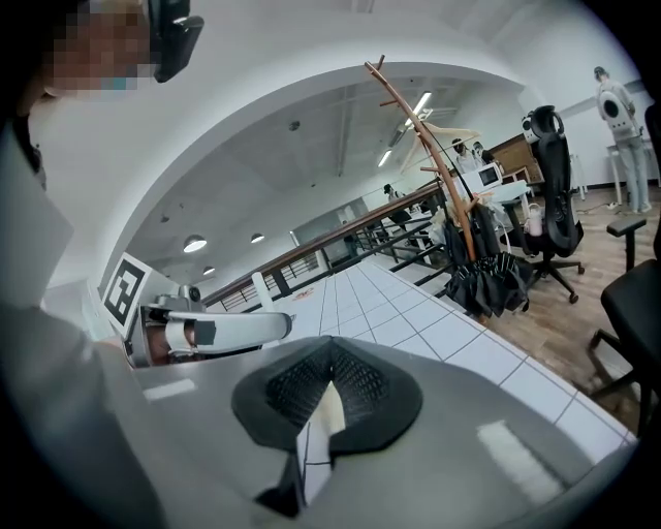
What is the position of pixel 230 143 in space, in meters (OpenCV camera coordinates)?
(-1.895, -2.210, 2.188)

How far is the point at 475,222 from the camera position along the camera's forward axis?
51.2 centimetres

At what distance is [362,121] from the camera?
10.115 feet

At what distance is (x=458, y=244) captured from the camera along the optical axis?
596mm

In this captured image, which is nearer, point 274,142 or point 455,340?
point 455,340

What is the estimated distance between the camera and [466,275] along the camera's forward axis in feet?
1.879

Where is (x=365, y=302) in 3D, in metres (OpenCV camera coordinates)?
(0.086, 0.108, 0.403)

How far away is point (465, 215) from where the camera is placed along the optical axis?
1.722 ft

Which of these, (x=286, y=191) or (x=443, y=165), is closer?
(x=443, y=165)

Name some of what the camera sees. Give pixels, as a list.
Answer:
- cup (332,411)

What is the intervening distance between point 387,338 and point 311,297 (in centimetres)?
46.9

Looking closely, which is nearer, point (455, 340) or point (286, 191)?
point (455, 340)

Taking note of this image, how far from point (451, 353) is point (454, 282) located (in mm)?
557

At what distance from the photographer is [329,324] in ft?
1.226

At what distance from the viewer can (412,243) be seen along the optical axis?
2314mm

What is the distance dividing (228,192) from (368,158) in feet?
14.529

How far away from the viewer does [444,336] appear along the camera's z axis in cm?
18.1

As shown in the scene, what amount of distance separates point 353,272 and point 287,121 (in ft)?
10.877
